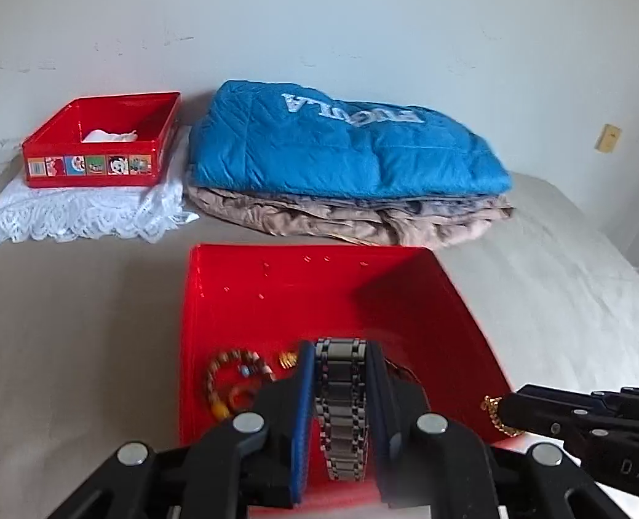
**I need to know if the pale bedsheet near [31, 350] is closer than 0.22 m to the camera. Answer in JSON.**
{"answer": false}

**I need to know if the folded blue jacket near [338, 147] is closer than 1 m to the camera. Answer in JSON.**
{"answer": true}

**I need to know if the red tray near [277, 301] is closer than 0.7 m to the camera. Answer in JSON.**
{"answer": true}

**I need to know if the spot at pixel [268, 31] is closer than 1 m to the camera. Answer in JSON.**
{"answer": true}

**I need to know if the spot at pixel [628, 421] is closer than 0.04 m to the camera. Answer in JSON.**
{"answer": false}

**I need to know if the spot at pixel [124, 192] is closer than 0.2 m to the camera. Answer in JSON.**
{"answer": false}

